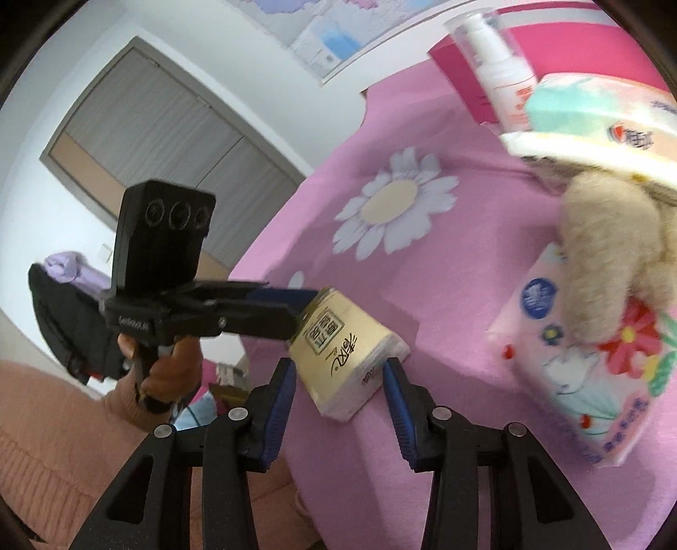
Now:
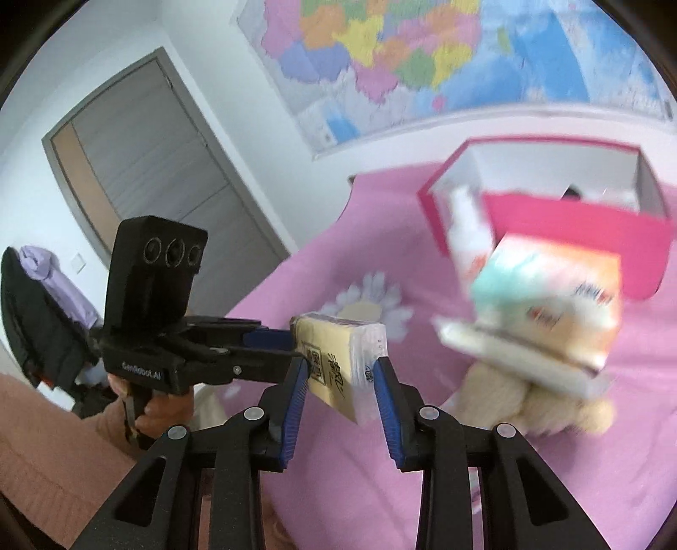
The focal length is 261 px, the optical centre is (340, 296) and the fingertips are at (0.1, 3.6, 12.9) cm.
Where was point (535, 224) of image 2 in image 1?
[577, 59]
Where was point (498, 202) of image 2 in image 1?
[529, 38]
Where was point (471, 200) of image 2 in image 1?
[492, 27]
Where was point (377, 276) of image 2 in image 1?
[406, 152]
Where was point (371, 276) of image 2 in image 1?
[398, 154]
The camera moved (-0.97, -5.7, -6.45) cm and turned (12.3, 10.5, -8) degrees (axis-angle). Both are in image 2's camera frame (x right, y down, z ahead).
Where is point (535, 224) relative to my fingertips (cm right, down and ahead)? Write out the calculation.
Match in image 1: (577, 59)
Lens distortion: too large to triangulate
Depth ≈ 17.4 cm
Right of the camera ≈ 16.9 cm
Down from the camera ≈ -6.3 cm
Offset = (right, down, depth) - fingertips = (16.9, -6.3, 17.4) - (0.1, 3.6, 12.9) = (16.8, -9.9, 4.5) cm
Would closing now pinch that exact spot? no
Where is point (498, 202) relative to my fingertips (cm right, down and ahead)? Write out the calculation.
Match in image 1: (529, 38)
Lens distortion: too large to triangulate
Depth ≈ 19.1 cm
Right of the camera ≈ 14.1 cm
Down from the camera ≈ -8.4 cm
Offset = (right, down, depth) - fingertips = (14.1, -8.4, 19.1) - (0.1, 3.6, 12.9) = (14.0, -12.0, 6.2) cm
Would closing now pinch that exact spot? no
